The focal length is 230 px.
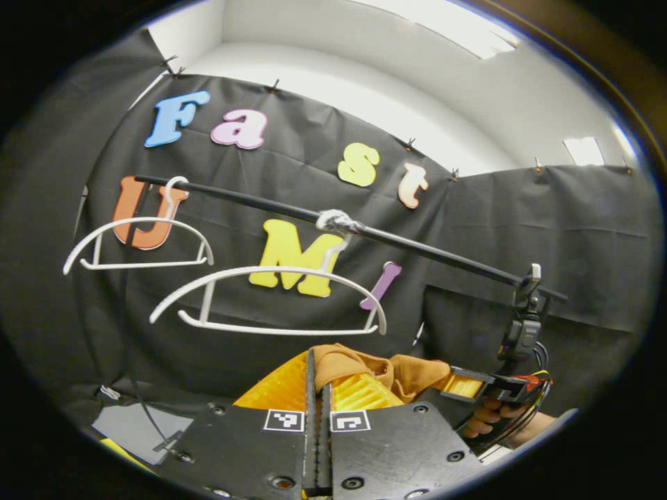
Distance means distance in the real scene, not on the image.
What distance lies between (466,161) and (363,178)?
2.616 feet

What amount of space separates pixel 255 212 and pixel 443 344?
3.744 feet

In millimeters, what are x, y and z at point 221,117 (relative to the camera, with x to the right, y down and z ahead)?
(-462, -644, 690)

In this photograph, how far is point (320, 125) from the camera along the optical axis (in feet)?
2.745

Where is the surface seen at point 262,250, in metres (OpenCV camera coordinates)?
(-0.272, 0.001, 0.819)

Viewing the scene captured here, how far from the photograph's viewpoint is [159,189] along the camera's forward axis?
626 mm

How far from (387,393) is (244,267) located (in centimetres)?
80.1

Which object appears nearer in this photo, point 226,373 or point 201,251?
point 201,251

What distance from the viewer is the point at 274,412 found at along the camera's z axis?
0.059 meters

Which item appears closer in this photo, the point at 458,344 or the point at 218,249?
the point at 218,249

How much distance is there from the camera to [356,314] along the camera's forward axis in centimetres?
100.1

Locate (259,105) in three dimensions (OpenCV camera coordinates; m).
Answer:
(-0.315, -0.732, 0.746)

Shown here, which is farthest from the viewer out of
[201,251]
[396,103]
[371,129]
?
[396,103]

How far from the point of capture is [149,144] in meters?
0.578

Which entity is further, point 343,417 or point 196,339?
point 196,339

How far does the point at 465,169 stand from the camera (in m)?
1.067

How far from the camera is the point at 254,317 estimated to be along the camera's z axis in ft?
2.699

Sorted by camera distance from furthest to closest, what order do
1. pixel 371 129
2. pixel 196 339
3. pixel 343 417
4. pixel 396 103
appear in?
pixel 396 103 > pixel 371 129 > pixel 196 339 > pixel 343 417

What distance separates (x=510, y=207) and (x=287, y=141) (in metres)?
1.067

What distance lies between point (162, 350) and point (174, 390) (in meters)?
0.326

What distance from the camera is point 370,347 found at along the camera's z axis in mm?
976

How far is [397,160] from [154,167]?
3.505ft

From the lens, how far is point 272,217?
0.812m
